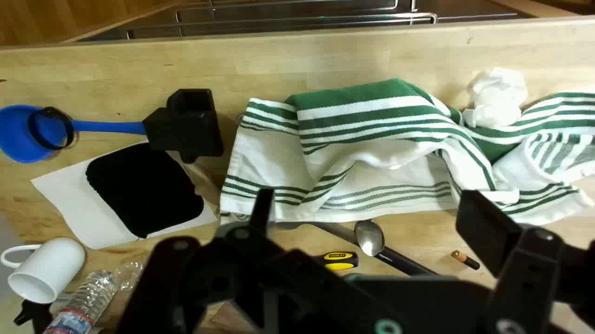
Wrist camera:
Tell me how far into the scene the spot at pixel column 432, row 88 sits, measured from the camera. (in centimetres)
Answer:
It's 42.7 cm away.
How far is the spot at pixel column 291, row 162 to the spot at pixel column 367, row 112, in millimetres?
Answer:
Somewhere around 129 mm.
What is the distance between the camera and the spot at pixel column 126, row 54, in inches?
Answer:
Depth: 17.6 in.
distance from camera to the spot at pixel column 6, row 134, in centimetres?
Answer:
About 51.7 cm from the camera.
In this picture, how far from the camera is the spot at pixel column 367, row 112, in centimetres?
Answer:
39.7 cm.
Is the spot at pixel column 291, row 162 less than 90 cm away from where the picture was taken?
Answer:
Yes.
